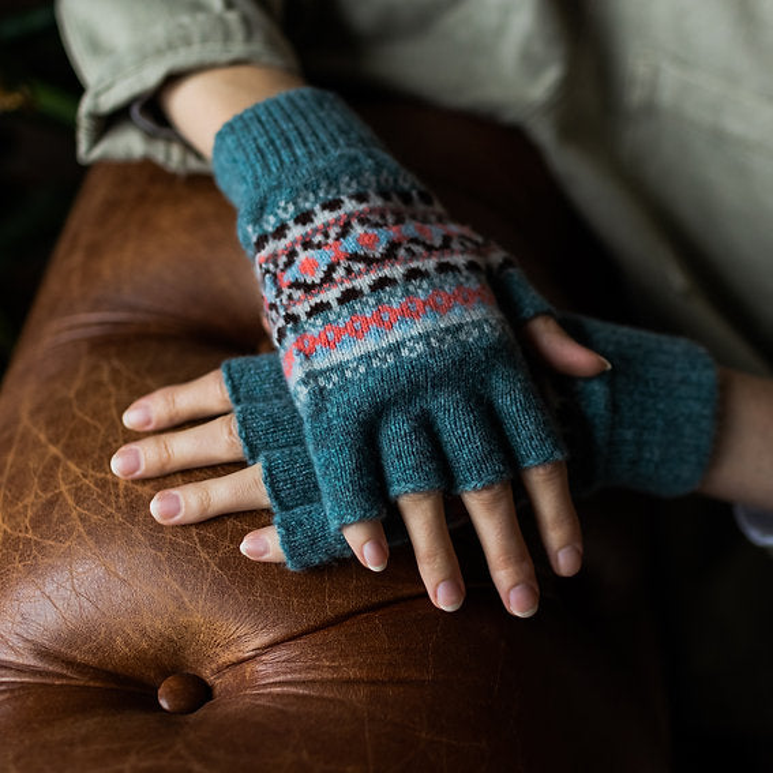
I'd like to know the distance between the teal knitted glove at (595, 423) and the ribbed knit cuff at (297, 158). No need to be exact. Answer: Somewhere around 0.15 m.
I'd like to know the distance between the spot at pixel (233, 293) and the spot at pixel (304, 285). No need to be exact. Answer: Somewhere around 0.08 m.
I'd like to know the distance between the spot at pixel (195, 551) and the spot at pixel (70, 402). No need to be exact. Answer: Somewhere around 0.08 m.
